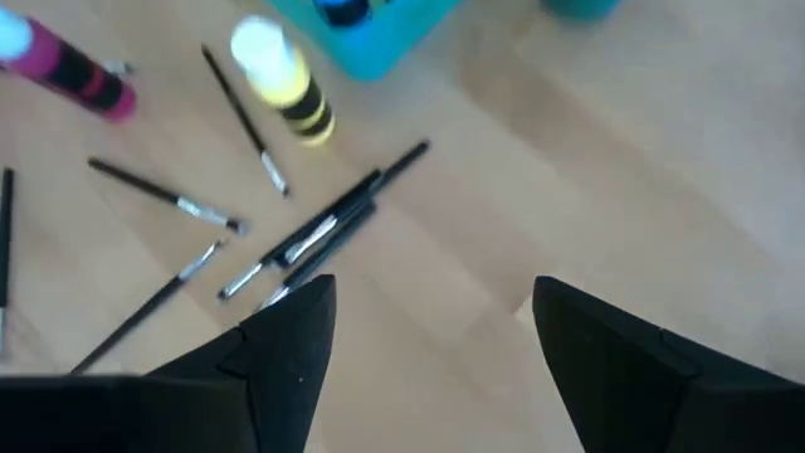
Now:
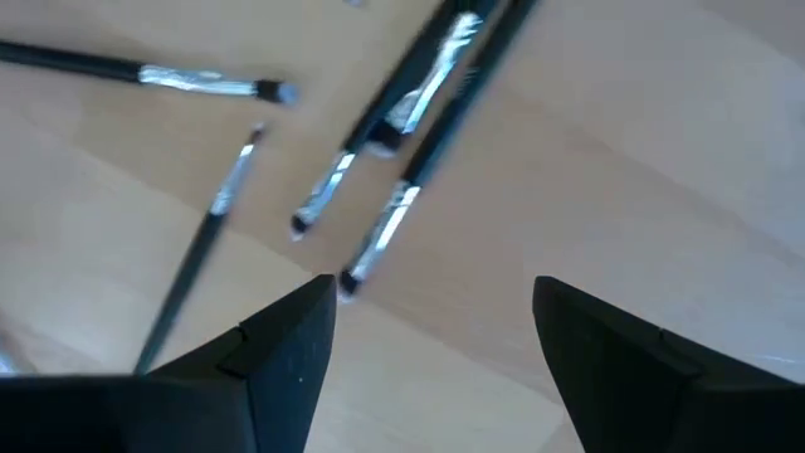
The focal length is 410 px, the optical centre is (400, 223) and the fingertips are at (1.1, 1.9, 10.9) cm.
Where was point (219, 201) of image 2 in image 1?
[185, 271]
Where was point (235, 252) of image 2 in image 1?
[180, 303]
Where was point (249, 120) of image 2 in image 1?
[218, 236]
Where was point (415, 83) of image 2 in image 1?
[301, 239]
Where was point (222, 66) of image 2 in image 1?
[216, 208]
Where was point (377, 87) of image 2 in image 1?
[287, 236]
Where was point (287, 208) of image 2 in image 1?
[219, 284]
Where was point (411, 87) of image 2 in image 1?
[299, 240]
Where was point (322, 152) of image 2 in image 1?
[249, 260]
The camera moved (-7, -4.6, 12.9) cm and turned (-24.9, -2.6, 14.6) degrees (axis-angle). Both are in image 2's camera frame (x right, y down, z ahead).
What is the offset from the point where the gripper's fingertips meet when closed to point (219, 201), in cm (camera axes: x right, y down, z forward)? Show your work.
Match in image 1: (185, 271)
Lens distortion: small
With the camera's turn undone = (185, 271) rotated by (24.9, 2.6, -14.6) degrees = (201, 143)
Parallax in y = 143 - 201 = -58 px
Pixels from centre = 143 - 223 = -80 px
Depth = (focal length × move down - pixels from centre × move ahead) / parallax = (410 × (-4.6) - (-80) × 12.9) / (-58) = (-1886 - (-1032)) / (-58) = -854 / (-58) = 14.7 cm
Right of the camera = (x - centre x) × depth / focal length = (219 - 400) × 14.7 / 410 = -6.5 cm
Down from the camera = (y - centre y) × depth / focal length = (201 - 223) × 14.7 / 410 = -0.8 cm
From the fingertips = (right, down, depth) - fingertips = (-6.5, -0.8, 14.7) - (1.1, 1.9, 10.9) = (-7.6, -2.7, 3.8) cm
Is that point where the fingertips would close? no
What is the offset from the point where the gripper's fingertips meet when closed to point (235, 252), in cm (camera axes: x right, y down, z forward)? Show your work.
Match in image 1: (180, 303)
Lens distortion: small
With the camera's turn undone = (180, 303) rotated by (24.9, 2.6, -14.6) degrees = (211, 174)
Parallax in y = 174 - 252 = -78 px
Pixels from centre = 174 - 223 = -49 px
Depth = (focal length × move down - pixels from centre × move ahead) / parallax = (410 × (-4.6) - (-49) × 12.9) / (-78) = (-1886 - (-632.1)) / (-78) = -1253.9 / (-78) = 16.1 cm
Right of the camera = (x - centre x) × depth / focal length = (235 - 400) × 16.1 / 410 = -6.5 cm
Down from the camera = (y - centre y) × depth / focal length = (252 - 223) × 16.1 / 410 = 1.1 cm
From the fingertips = (right, down, depth) - fingertips = (-6.5, 1.1, 16.1) - (1.1, 1.9, 10.9) = (-7.6, -0.8, 5.2) cm
Is that point where the fingertips would close? no
